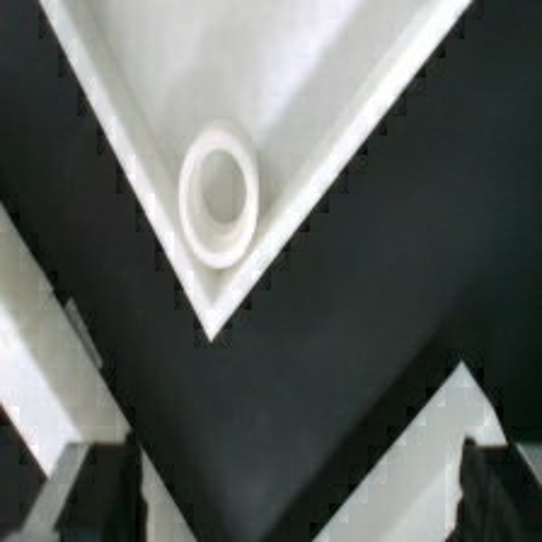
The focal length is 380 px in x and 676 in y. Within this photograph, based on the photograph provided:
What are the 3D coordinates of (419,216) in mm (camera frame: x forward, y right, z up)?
(191, 72, 14)

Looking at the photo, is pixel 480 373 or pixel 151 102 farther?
pixel 480 373

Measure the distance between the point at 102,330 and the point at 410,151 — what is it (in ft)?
0.524

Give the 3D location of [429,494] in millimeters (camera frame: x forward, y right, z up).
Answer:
(191, 77, -64)

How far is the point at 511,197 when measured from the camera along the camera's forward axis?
0.628 ft

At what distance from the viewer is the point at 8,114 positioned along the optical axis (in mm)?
174

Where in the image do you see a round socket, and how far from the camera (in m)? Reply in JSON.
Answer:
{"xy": [218, 194], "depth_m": 0.183}

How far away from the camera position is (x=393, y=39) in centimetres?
17.5

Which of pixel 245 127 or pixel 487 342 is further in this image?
pixel 487 342

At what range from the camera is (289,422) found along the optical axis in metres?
0.206

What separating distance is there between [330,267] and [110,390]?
11.5 centimetres

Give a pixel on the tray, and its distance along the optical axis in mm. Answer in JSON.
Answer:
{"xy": [339, 97], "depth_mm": 179}

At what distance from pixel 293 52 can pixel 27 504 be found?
0.194m

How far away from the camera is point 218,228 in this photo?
6.94 inches

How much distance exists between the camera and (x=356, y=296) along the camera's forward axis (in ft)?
0.643

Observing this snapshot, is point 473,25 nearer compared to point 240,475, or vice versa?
point 473,25

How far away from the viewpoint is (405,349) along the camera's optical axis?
202 mm

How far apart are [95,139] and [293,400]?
121 millimetres

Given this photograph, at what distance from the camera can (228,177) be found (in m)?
0.182
